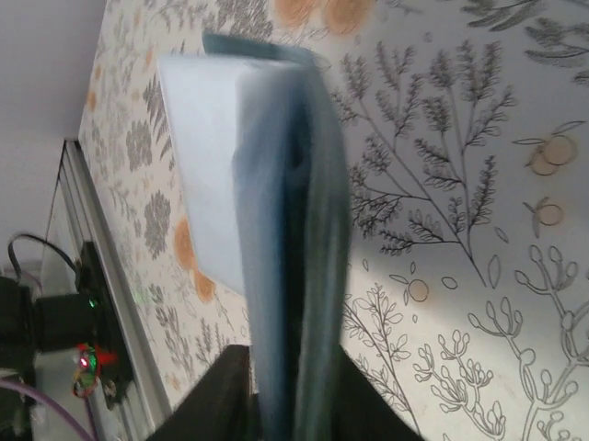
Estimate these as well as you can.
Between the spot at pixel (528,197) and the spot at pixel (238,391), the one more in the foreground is the spot at pixel (238,391).
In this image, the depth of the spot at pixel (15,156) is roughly 58.2 cm.
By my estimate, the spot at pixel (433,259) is 15.8 cm from the camera.
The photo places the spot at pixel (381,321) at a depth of 17.5 cm.
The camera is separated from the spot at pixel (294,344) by 8.0 cm.
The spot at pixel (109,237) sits 45.6 cm from the camera.
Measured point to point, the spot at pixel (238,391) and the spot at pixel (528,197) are 11.3 cm apart.
